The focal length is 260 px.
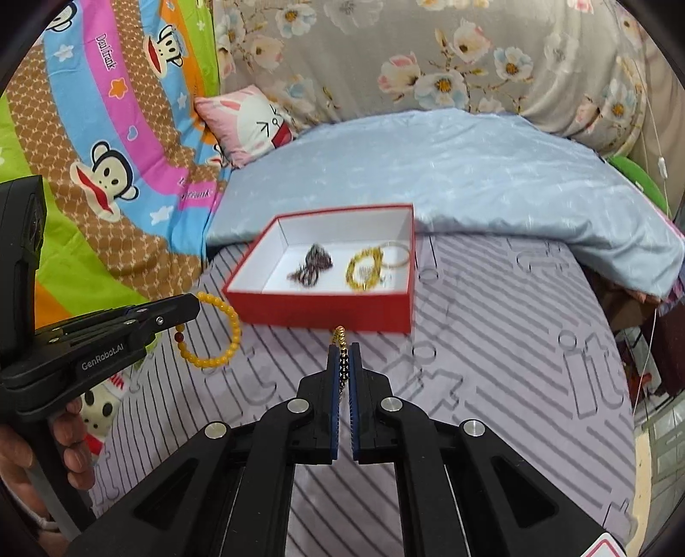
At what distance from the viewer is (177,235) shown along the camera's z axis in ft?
1.672

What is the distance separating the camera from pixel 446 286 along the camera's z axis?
1.057ft

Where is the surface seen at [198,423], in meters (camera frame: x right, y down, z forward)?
(-0.172, 0.159, 0.250)

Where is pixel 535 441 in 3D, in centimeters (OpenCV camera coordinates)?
(17.3, 13.9, 16.3)

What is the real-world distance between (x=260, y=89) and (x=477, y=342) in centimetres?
126.4

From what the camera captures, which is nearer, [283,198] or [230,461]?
[230,461]

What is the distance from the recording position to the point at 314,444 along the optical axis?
2.59 inches

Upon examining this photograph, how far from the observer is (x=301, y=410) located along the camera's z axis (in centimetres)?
7.5

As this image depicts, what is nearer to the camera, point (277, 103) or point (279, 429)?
point (279, 429)

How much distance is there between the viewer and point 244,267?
0.355 meters

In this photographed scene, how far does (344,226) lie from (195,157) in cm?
63.6

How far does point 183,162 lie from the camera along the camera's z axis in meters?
0.620

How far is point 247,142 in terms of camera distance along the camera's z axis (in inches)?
32.78

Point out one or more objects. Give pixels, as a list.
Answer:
- fine gold bead chain (341, 343)

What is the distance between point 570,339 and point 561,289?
0.085m

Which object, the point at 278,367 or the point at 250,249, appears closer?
the point at 278,367

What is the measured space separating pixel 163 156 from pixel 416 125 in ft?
2.817

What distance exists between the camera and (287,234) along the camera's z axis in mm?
453
